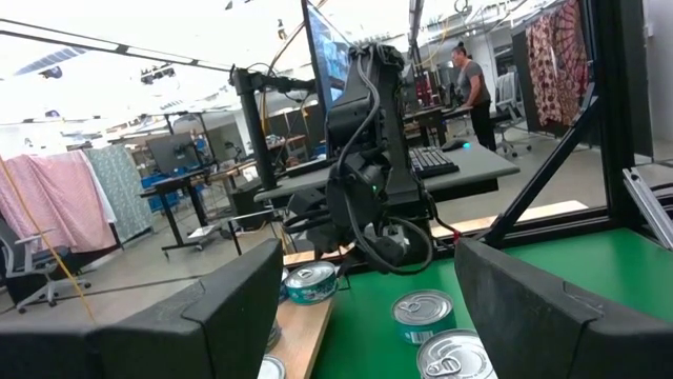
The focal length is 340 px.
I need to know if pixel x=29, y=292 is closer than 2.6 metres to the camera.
no
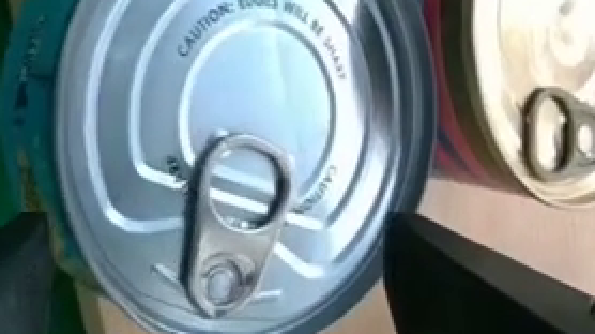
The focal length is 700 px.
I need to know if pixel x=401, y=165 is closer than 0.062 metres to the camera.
no
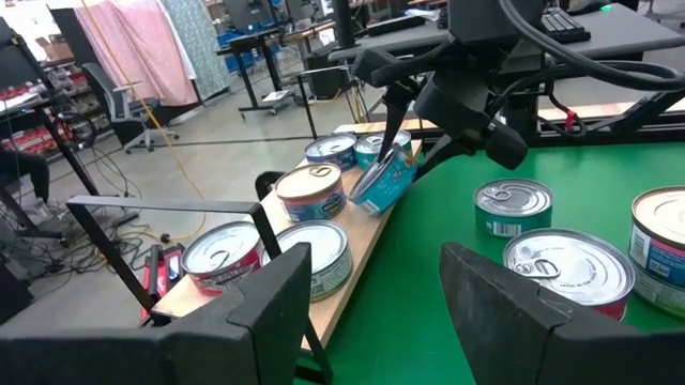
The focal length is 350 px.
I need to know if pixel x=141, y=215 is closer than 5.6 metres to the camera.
yes
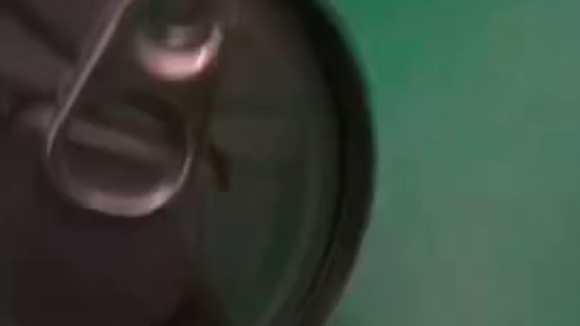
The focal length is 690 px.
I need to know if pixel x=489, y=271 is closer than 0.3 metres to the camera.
yes
